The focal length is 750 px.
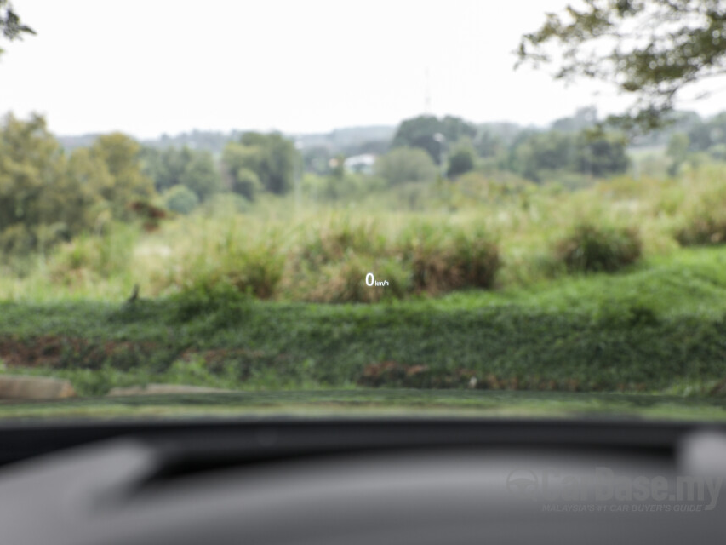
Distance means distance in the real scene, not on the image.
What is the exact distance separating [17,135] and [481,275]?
18153 millimetres

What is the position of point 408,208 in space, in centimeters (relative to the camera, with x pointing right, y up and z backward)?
(77, 109, -1265)

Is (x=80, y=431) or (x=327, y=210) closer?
(x=80, y=431)

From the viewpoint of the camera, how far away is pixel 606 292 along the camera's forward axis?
9239 millimetres

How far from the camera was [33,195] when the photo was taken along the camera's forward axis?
2271cm

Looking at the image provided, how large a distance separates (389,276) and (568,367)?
3.10 meters

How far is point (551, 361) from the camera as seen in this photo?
7174 millimetres

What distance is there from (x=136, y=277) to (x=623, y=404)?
12062 mm

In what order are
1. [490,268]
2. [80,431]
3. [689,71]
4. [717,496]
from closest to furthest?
[717,496], [80,431], [689,71], [490,268]

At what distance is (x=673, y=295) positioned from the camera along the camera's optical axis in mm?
9219

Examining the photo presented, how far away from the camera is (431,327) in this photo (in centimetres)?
804

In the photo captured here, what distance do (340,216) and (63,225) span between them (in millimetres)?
13051

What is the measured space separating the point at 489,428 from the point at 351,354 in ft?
21.6

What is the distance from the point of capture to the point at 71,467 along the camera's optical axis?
93 cm

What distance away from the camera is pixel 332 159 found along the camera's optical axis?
651 inches

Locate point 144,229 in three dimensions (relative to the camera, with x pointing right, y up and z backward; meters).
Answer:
(-4.91, 0.96, -16.79)

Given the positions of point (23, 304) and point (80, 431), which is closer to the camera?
point (80, 431)

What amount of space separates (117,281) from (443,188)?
658cm

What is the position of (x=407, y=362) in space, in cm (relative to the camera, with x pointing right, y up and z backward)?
(43, -88, -728)

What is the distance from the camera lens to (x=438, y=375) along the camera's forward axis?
23.1 feet

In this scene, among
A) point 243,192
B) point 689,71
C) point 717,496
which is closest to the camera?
point 717,496

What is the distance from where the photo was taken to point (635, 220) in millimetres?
12132

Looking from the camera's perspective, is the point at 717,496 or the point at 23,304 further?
the point at 23,304
